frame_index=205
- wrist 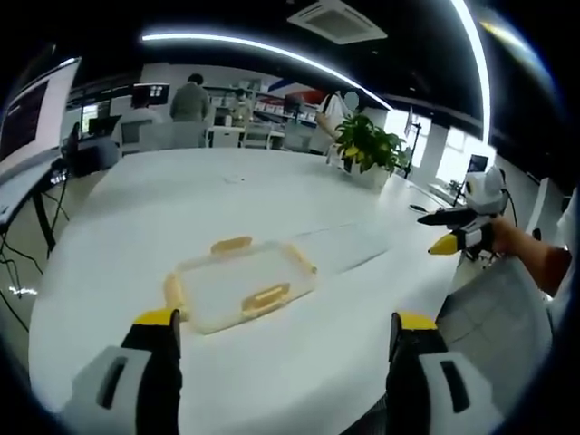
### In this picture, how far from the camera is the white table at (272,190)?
54.1 cm

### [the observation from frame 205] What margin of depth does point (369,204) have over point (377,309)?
38.6 cm

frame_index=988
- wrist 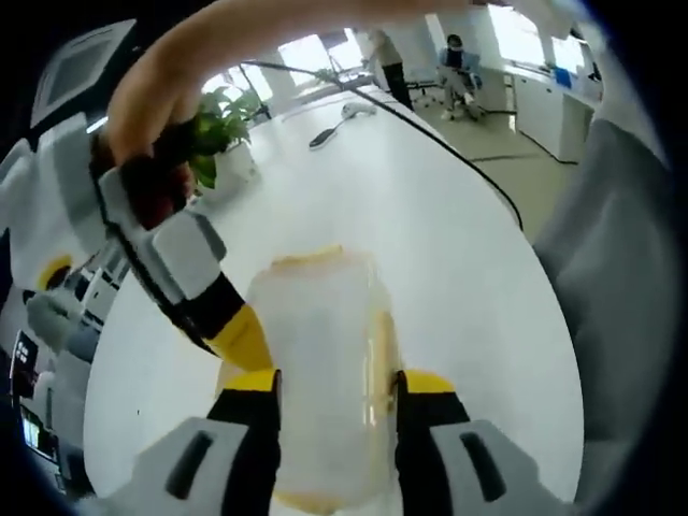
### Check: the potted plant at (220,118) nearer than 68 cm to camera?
Yes

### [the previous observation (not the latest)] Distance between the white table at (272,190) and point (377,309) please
41.6 cm

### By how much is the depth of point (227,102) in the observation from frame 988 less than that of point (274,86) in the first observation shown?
370.9 cm

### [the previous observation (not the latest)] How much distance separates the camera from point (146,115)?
138.9 cm

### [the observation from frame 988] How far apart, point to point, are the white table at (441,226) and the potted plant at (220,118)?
55.0 cm

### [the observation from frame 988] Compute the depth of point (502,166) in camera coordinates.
139.7 cm

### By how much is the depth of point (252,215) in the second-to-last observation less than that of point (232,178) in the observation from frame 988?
12.7 cm

